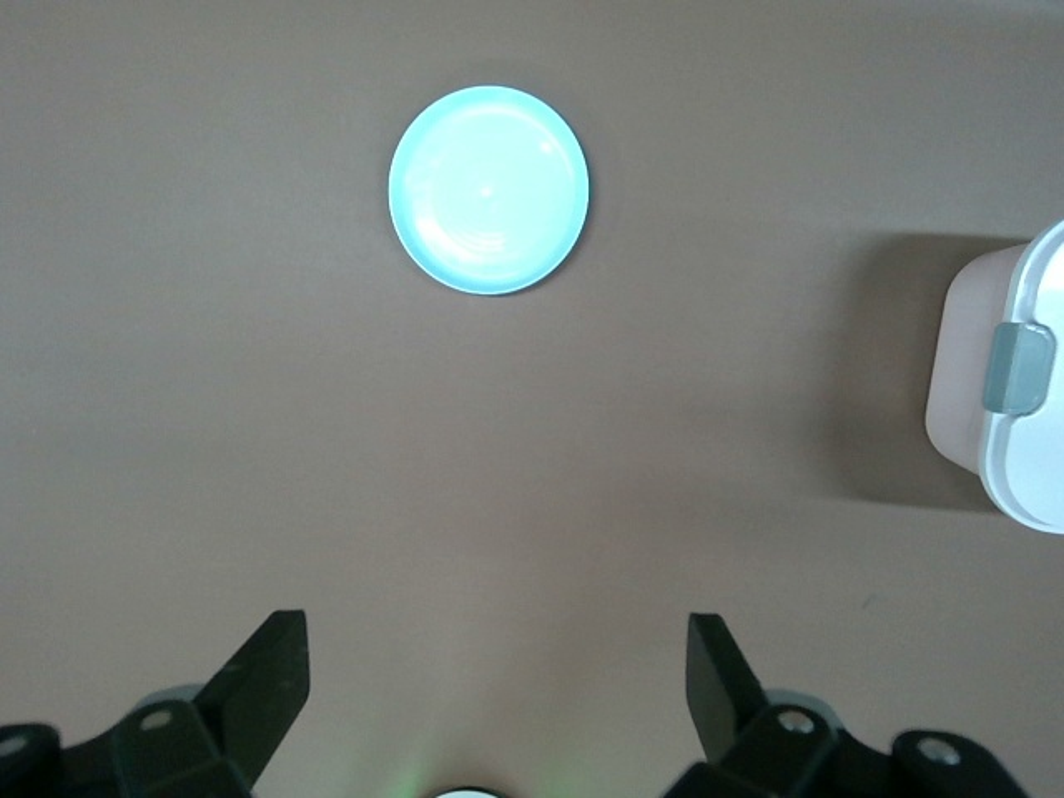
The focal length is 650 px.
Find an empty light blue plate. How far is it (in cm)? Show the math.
Pixel: (489, 190)
Opposite edges: (416, 263), (561, 117)
Apparent size = sqrt((561 - 416)^2 + (263 - 117)^2) = 206 px
True size: about 18.7 cm
Distance = focal length * true size / apparent size = 650 * 18.7 / 206 = 59.0 cm
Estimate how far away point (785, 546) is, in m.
0.64
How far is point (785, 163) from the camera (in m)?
0.59
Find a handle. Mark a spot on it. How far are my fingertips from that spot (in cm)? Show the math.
Where the fingertips would meet: at (496, 649), depth: about 16.4 cm
Handle: at (1006, 374), depth: about 45.3 cm
Ahead = object depth - fingertip depth = 45.3 - 16.4 = 28.9 cm
Right of the fingertips: about 34.3 cm
Down from the fingertips: about -8.4 cm
Total distance = sqrt(ahead^2 + right^2 + down^2) = sqrt(28.9^2 + 34.3^2 + (-8.4)^2) = 45.6 cm
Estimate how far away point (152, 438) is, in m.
0.66
